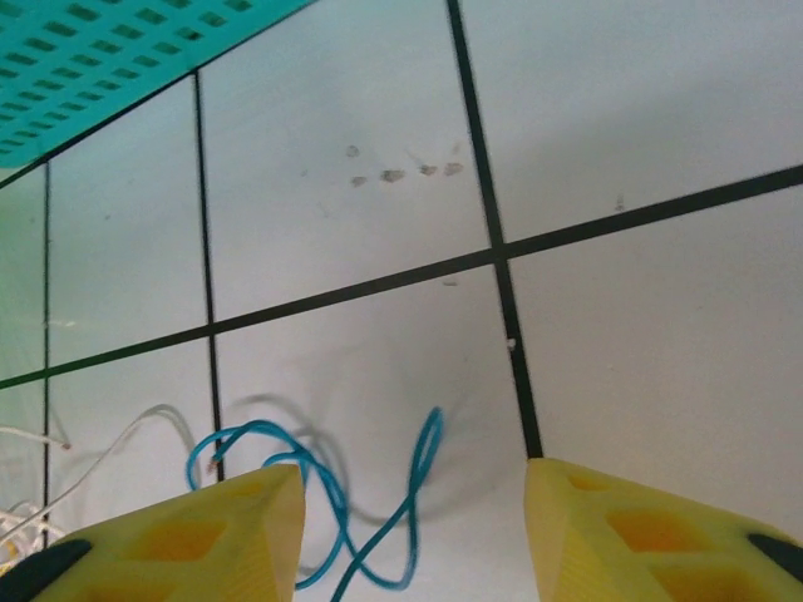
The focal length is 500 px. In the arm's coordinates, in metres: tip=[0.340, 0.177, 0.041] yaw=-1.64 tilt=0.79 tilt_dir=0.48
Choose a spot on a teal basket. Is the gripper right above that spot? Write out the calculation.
Teal basket: pixel (82, 59)
Where the gripper would land: (470, 468)
Error right in the image ≈ -0.108 m
Error up in the image ≈ 0.125 m
Image right, in the arm's axes = (cos(yaw), sin(yaw)) = (cos(-1.64), sin(-1.64)) = (-0.069, -0.998)
Image up, in the arm's axes = (-sin(yaw), cos(yaw)) = (0.998, -0.069)
Move = error right * image right + error up * image up = -0.108 * (-0.069, -0.998) + 0.125 * (0.998, -0.069) = (0.132, 0.099) m
Goal = tip + move = (0.340, 0.177) + (0.132, 0.099) = (0.472, 0.276) m
Distance to move = sqrt(0.132^2 + 0.099^2) = 0.165 m
Lined up (within 0.02 m)? 0.165 >= 0.02, so no
